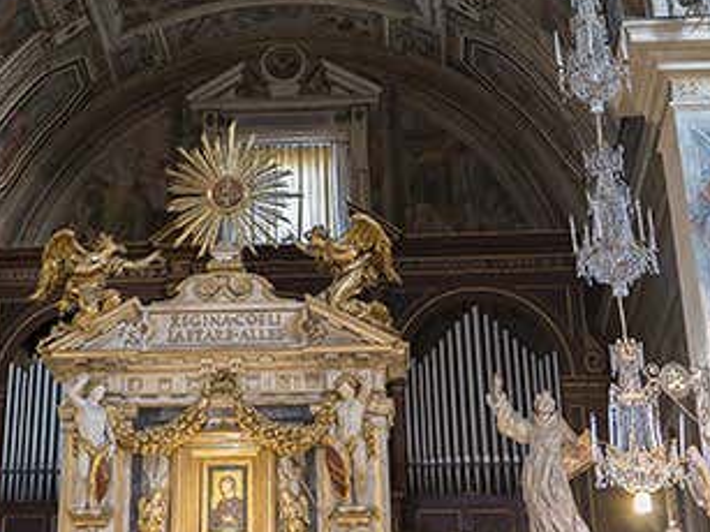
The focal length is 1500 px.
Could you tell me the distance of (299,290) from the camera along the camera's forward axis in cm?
1764

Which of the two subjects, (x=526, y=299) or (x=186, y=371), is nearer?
(x=186, y=371)

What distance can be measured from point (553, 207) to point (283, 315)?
5.76 meters

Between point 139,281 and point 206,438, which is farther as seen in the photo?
point 139,281

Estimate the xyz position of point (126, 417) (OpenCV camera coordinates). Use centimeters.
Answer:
(-212, 140, 1378)

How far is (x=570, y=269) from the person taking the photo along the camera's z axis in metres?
17.8

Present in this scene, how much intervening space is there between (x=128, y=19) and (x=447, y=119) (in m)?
4.41

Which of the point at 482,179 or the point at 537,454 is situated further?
the point at 482,179

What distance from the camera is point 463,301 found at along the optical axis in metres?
17.8

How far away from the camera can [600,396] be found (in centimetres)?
1685

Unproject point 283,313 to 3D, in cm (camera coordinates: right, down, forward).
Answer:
(-69, 45, 1426)

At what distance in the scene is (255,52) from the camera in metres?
19.9

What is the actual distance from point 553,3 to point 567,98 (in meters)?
1.02

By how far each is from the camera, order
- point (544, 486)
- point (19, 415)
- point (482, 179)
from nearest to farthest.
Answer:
point (544, 486) < point (19, 415) < point (482, 179)

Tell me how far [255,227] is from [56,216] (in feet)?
14.0

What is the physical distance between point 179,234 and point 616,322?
16.8 feet

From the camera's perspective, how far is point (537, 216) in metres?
19.3

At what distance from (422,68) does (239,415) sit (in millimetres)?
7323

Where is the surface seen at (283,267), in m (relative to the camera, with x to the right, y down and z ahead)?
(-0.86, 0.01, 17.72)

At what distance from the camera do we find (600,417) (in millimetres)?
16825

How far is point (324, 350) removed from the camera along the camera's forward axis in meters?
14.0

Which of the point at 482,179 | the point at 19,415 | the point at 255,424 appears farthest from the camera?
the point at 482,179

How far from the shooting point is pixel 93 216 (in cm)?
2001
